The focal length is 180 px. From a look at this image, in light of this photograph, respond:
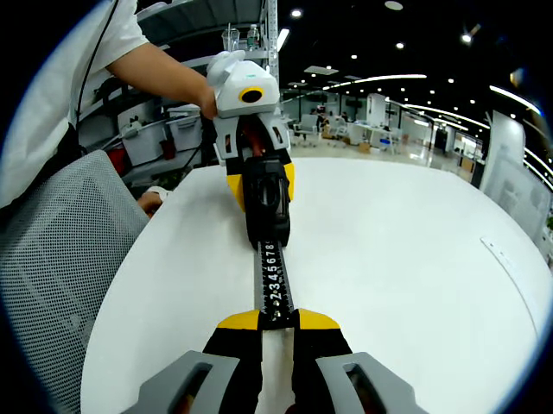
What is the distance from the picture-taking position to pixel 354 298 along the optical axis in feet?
0.462

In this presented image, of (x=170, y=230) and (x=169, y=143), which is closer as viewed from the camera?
(x=170, y=230)

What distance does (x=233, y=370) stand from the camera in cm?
4.4

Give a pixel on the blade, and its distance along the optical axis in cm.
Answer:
(273, 280), 13.7 cm

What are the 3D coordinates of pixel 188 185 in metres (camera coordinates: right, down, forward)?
(-0.208, -0.075, 0.380)

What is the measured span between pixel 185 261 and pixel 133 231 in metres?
0.142

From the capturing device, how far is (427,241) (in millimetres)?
194

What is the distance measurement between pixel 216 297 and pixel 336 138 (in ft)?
17.008

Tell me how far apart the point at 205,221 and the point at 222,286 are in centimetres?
12.5

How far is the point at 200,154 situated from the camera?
3.555 feet

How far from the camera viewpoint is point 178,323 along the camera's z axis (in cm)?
11.8

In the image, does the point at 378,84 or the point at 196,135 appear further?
the point at 378,84

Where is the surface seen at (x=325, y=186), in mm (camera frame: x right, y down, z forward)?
(89, -61, 343)

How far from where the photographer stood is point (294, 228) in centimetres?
23.5

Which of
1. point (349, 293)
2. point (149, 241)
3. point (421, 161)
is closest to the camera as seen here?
point (349, 293)

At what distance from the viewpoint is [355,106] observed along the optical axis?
4901 millimetres

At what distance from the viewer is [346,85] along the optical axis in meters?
4.614

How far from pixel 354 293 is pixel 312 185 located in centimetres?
24.2
